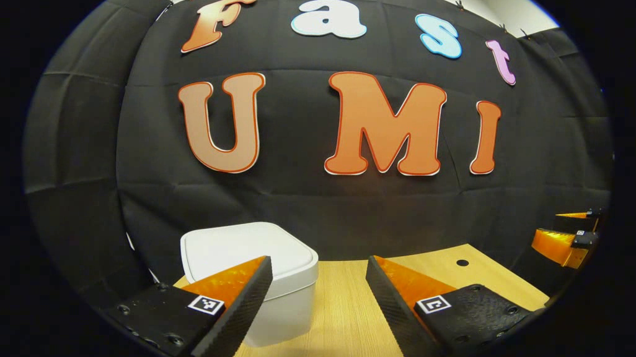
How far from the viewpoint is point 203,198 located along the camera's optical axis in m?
0.570

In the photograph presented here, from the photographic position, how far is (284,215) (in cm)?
58.0

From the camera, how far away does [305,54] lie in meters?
0.450

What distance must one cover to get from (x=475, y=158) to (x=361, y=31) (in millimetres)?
612

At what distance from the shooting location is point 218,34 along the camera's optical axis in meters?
0.426

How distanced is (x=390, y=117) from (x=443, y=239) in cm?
58.1

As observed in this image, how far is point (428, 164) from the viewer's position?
535 millimetres

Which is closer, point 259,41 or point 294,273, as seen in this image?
point 294,273

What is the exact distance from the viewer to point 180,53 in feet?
1.397

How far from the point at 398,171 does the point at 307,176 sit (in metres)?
0.266

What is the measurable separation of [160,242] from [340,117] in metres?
0.842

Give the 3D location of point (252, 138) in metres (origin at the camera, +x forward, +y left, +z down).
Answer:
(0.492, 0.173, -0.119)

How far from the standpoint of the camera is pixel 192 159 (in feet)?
1.768

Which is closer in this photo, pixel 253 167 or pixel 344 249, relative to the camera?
pixel 253 167

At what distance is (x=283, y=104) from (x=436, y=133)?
0.453 m

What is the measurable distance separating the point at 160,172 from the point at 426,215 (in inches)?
36.24

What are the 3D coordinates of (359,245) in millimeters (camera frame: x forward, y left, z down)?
(625, -140, 258)

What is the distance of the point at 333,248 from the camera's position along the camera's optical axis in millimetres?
624

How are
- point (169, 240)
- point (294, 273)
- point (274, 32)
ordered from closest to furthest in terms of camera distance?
1. point (294, 273)
2. point (274, 32)
3. point (169, 240)

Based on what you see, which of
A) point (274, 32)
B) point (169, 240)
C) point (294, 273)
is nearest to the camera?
point (294, 273)

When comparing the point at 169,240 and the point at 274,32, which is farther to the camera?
the point at 169,240

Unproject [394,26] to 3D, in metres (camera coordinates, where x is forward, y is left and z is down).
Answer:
(0.414, -0.246, -0.542)

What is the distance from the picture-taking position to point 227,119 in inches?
19.65
